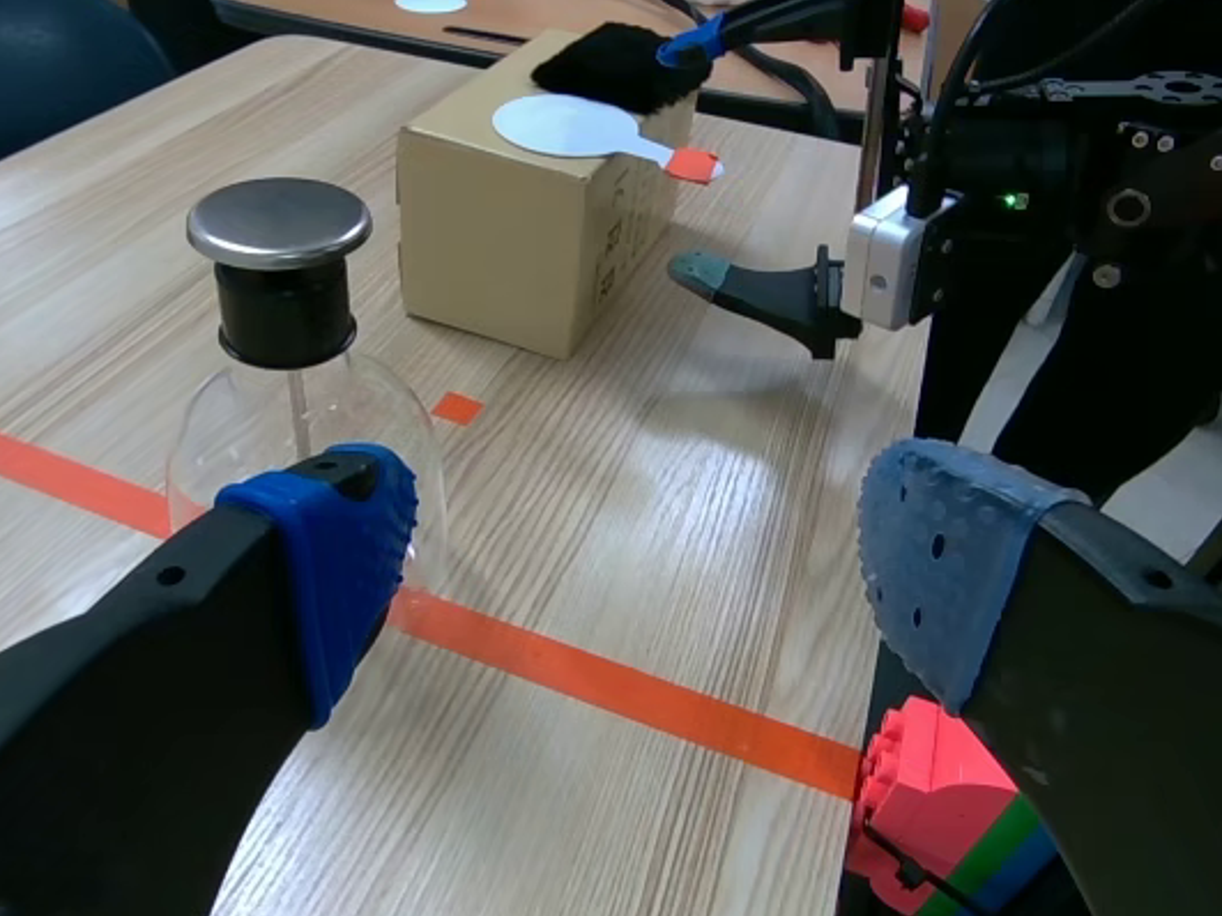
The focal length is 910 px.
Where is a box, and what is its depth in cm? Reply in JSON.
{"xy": [521, 242], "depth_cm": 43.2}
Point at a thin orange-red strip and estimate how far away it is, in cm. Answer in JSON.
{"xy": [802, 756], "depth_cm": 30.6}
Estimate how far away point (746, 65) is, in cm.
80.8
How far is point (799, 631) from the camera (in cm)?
34.6
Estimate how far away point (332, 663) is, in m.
0.11
